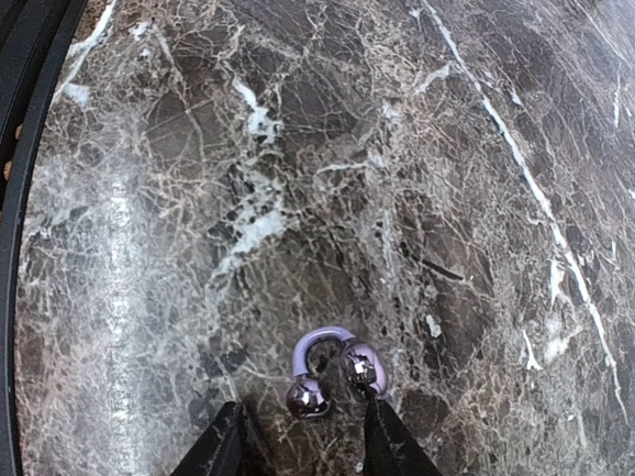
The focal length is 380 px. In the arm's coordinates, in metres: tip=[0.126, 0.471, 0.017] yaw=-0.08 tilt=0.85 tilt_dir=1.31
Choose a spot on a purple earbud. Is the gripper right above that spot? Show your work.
Purple earbud: pixel (308, 401)
Going straight down, the gripper lands at: (300, 416)
Gap right in the image ≈ 0.002 m
Gap up in the image ≈ 0.004 m
Image right, in the arm's axes = (cos(yaw), sin(yaw)) = (cos(-0.08), sin(-0.08)) = (0.997, -0.080)
Image up, in the arm's axes = (-sin(yaw), cos(yaw)) = (0.080, 0.997)
Move = gap right × image right + gap up × image up = 0.002 × (0.997, -0.080) + 0.004 × (0.080, 0.997) = (0.002, 0.004) m
New position = tip + move = (0.126, 0.471) + (0.002, 0.004) = (0.128, 0.475) m
Length of the move = √(0.002² + 0.004²) = 0.004 m
Lined up (within 0.02 m)? 0.004 < 0.02, so yes
